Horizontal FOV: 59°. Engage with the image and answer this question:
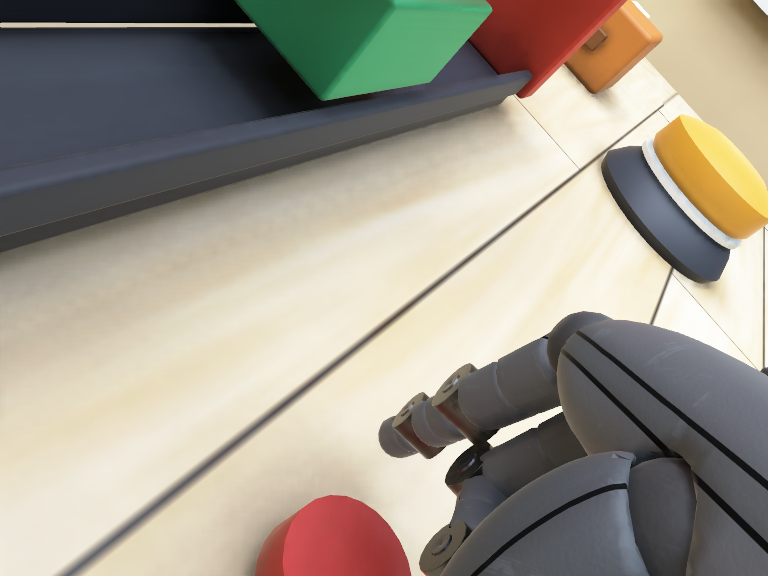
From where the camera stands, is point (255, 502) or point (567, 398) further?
point (255, 502)

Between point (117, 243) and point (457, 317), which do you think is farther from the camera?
point (457, 317)

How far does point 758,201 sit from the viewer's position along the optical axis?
0.489 metres

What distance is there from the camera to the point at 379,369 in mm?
229

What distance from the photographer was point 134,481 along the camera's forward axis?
153mm

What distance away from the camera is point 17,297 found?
0.161 metres

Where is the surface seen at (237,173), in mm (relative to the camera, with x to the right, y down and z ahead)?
(-49, -38, 227)

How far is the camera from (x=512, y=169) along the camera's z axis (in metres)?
0.418

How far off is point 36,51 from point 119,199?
5.5cm

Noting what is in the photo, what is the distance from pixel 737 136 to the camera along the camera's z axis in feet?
5.075

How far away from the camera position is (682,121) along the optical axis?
0.508 metres

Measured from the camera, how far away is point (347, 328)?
0.231 m

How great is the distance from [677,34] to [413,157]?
57.29 inches

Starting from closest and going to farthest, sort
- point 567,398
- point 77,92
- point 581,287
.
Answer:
point 567,398 < point 77,92 < point 581,287

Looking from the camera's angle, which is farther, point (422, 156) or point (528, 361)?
point (422, 156)

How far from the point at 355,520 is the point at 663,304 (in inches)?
13.61

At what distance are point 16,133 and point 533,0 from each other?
1.138 ft

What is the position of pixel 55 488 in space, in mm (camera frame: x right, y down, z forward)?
(-69, 42, 141)

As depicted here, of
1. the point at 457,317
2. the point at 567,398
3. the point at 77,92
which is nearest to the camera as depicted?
the point at 567,398

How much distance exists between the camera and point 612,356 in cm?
9.9

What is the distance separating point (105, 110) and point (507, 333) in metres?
0.183

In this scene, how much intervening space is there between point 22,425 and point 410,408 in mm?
87

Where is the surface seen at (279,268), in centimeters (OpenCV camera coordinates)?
(-3.5, -0.7, 22.7)
